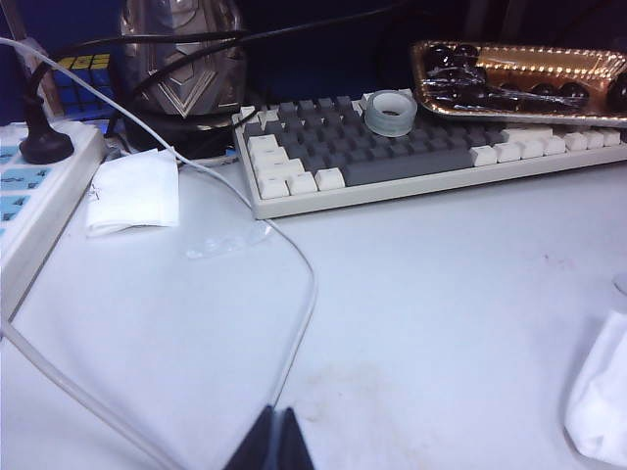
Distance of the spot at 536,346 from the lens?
0.268 m
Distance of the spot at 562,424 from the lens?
0.228 m
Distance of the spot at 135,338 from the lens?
0.267 m
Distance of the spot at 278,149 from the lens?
0.390 m
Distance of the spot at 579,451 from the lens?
0.216 m
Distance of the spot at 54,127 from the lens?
0.410 m
